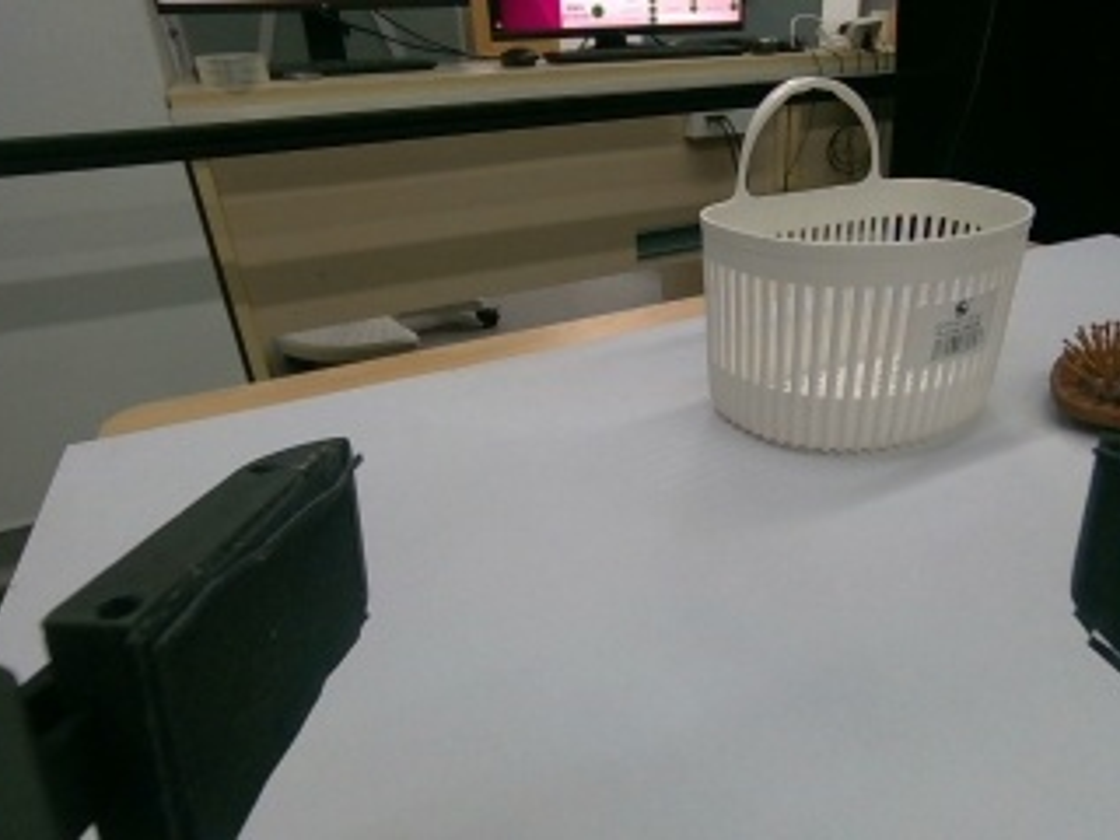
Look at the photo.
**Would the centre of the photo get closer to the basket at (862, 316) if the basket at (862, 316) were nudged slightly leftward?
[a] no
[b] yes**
[b]

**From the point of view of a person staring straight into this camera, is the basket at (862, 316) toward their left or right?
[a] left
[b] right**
[a]

